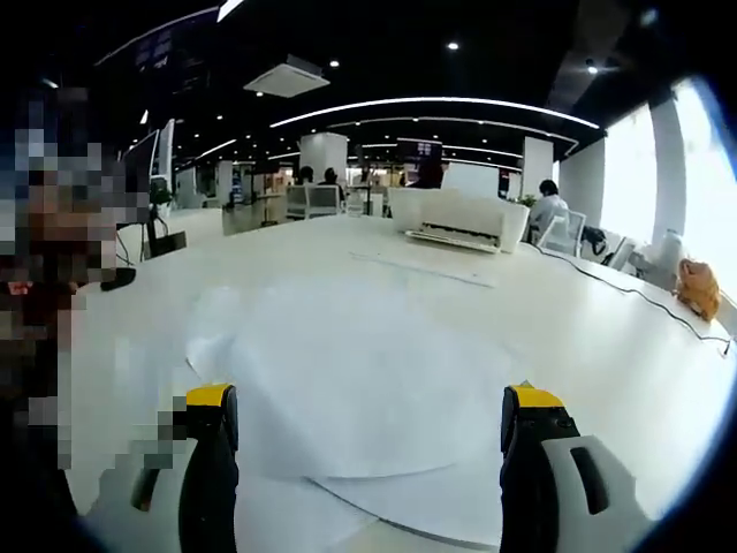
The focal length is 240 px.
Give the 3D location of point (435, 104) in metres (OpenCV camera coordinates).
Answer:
(1.368, -3.595, 3.851)

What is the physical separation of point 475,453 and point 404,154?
333.9 centimetres

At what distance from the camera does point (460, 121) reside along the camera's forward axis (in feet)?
14.213

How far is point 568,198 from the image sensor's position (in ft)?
14.049

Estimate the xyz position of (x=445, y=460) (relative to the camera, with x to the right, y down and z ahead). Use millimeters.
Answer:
(45, 107, 110)

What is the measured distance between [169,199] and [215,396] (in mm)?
3450

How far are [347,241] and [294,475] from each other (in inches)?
22.18

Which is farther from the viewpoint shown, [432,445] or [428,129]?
[428,129]

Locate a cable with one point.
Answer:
[629,290]

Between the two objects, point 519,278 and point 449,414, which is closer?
point 449,414

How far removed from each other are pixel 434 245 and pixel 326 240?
28.4 cm

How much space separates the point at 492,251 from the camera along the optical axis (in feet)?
1.916

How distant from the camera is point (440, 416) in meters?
0.143

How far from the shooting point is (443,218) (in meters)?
0.691

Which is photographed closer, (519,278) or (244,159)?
(519,278)

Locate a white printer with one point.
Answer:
[458, 219]

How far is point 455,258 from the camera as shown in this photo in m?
0.520

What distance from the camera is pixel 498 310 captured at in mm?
295

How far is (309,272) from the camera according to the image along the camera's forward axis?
39.4 centimetres
